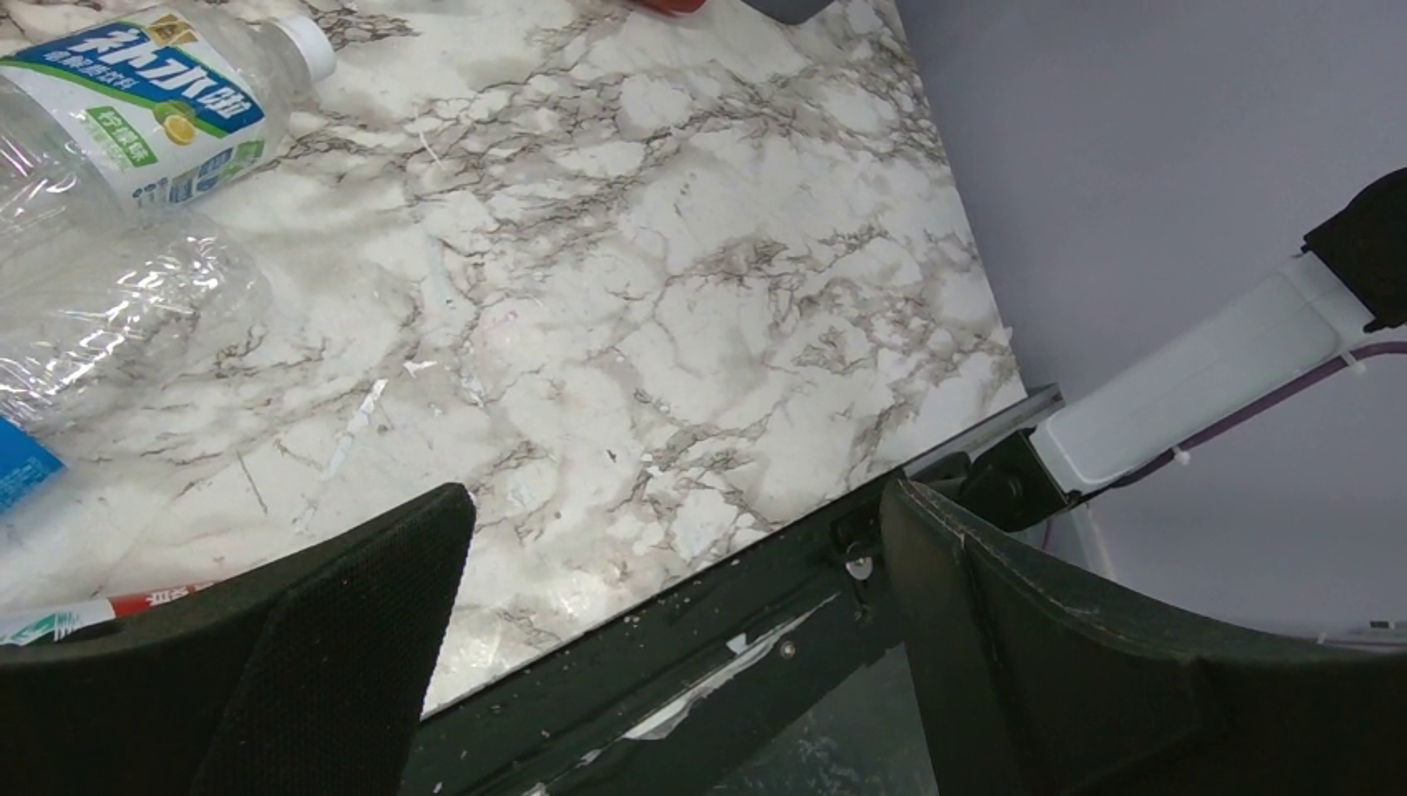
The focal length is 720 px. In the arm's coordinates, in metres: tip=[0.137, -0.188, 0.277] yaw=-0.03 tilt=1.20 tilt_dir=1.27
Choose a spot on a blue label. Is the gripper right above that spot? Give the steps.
Blue label: at (32, 465)
Spot straight below the gripper: (387, 551)
Error right in the picture: about -0.134 m
Error up in the picture: about 0.026 m
Picture right, in the arm's axes = (cos(yaw), sin(yaw)) = (cos(-0.03), sin(-0.03)) = (1.000, -0.030)
Picture up, in the arm's axes = (-sin(yaw), cos(yaw)) = (0.030, 1.000)
Move = error right * picture right + error up * picture up = -0.134 * (1.000, -0.030) + 0.026 * (0.030, 1.000) = (-0.133, 0.030) m
Goal = tip + move = (0.137, -0.188) + (-0.133, 0.030) = (0.004, -0.158) m
Length of the move = sqrt((-0.133)^2 + 0.030^2) = 0.136 m
Lined up (within 0.02 m)? 0.136 >= 0.02, so no
